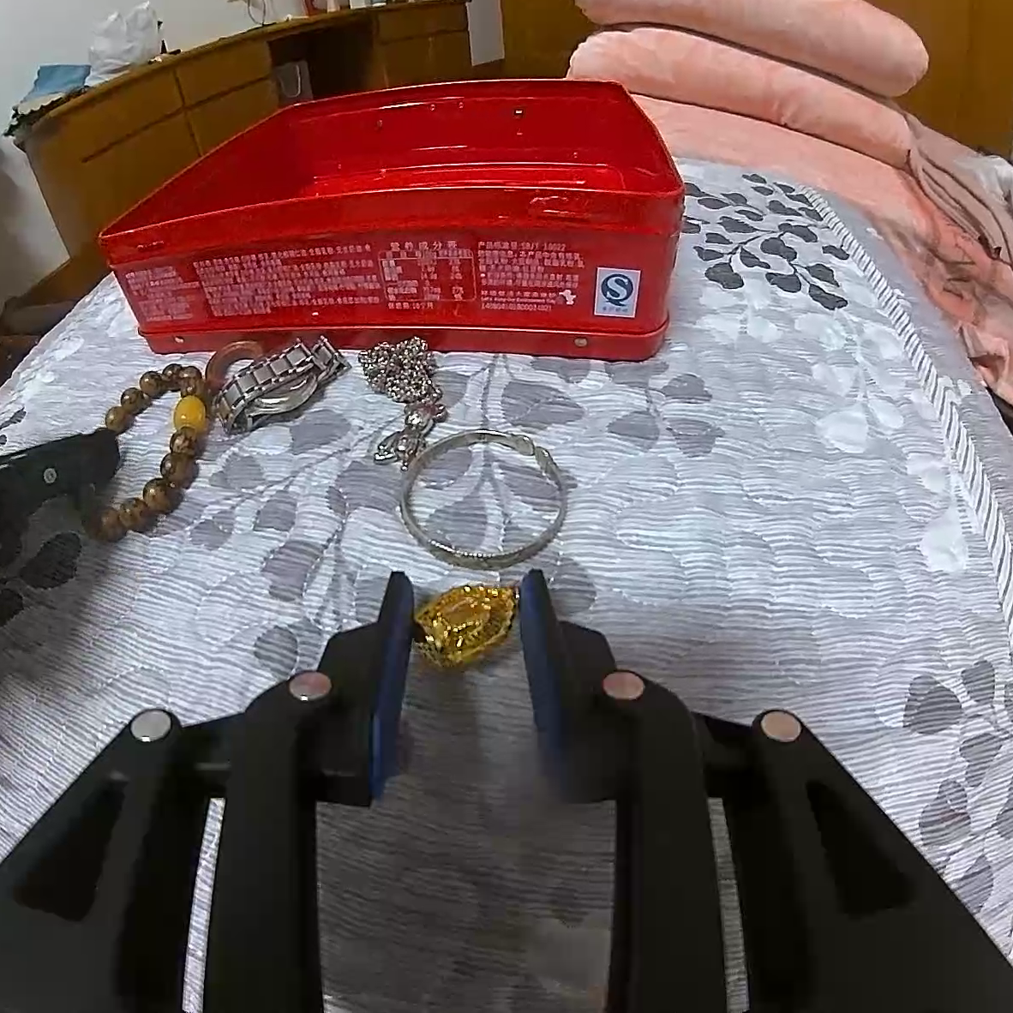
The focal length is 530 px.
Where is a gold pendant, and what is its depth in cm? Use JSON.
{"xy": [464, 628], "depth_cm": 11.9}
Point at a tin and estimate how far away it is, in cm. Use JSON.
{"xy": [378, 284], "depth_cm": 18.2}
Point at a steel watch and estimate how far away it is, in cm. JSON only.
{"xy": [276, 392], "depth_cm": 18.2}
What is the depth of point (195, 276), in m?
0.187
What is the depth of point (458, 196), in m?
0.151
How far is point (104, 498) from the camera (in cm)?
16.6
